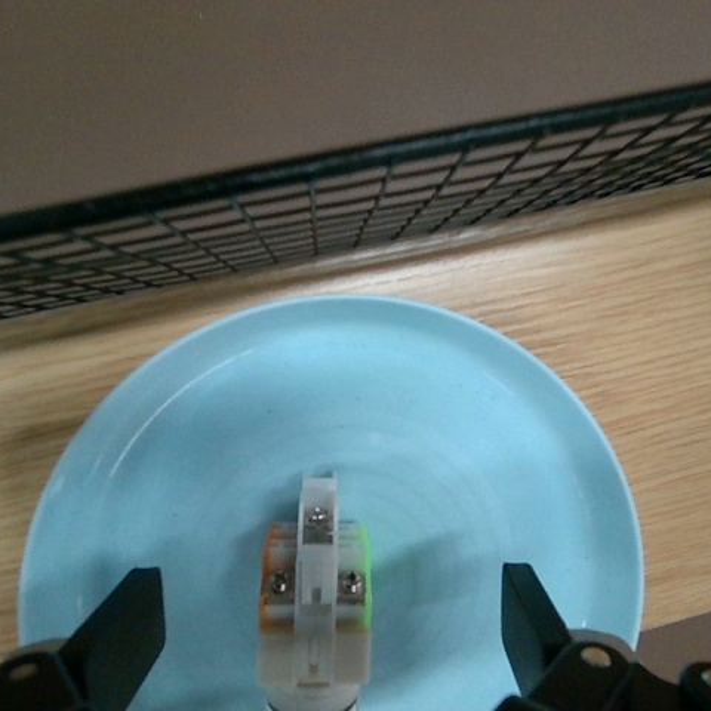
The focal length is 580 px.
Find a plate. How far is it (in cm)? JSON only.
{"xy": [474, 465], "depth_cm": 18.5}
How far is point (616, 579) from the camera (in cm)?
18.5
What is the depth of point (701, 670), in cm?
9.9
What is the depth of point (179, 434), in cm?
17.3
